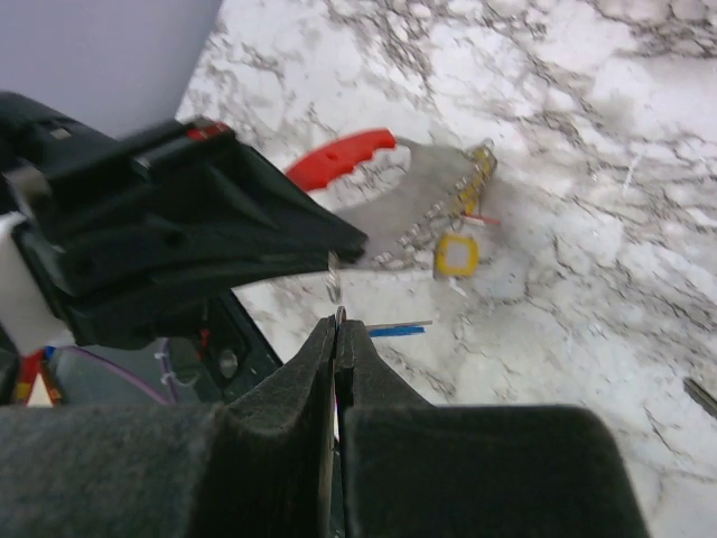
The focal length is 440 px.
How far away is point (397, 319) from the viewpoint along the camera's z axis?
1.177 feet

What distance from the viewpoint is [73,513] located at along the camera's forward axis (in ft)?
0.097

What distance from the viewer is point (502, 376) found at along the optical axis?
0.990ft

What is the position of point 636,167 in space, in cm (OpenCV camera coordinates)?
(16.5, -6.2, 26.1)

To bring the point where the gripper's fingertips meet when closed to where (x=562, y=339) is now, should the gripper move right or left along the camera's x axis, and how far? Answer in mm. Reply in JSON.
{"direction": "right", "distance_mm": 136}

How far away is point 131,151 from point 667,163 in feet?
0.920

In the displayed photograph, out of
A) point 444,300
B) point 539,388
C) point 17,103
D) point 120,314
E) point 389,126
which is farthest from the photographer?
point 389,126

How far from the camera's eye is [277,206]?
0.209 metres

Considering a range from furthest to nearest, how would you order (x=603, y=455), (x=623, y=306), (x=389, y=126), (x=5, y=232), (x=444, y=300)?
1. (x=389, y=126)
2. (x=444, y=300)
3. (x=623, y=306)
4. (x=5, y=232)
5. (x=603, y=455)

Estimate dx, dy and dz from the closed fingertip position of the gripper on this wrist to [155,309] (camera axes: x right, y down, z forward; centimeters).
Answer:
(-8.2, -0.2, 4.0)

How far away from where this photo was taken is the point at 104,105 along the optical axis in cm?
58.8

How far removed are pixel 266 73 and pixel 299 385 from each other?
48.1cm

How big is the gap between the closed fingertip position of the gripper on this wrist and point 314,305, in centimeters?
27.2

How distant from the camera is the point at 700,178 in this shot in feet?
0.791

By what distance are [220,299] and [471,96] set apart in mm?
344

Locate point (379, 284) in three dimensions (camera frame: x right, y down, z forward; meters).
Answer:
(0.016, 0.011, 0.373)

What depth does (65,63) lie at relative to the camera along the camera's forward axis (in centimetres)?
53.4

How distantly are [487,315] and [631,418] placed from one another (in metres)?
0.104

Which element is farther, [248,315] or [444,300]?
[248,315]

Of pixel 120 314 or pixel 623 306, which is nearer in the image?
pixel 120 314

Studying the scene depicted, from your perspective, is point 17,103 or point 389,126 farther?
point 389,126

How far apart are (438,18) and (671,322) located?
28.1cm

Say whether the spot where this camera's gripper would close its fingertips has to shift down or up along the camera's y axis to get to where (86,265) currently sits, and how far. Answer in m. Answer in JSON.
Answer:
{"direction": "up", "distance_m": 0.020}

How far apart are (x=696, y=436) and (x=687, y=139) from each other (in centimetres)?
16.4

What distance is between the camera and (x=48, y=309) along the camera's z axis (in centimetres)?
17.8

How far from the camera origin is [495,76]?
1.053ft

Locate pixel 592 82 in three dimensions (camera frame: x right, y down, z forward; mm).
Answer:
(148, -121, 280)
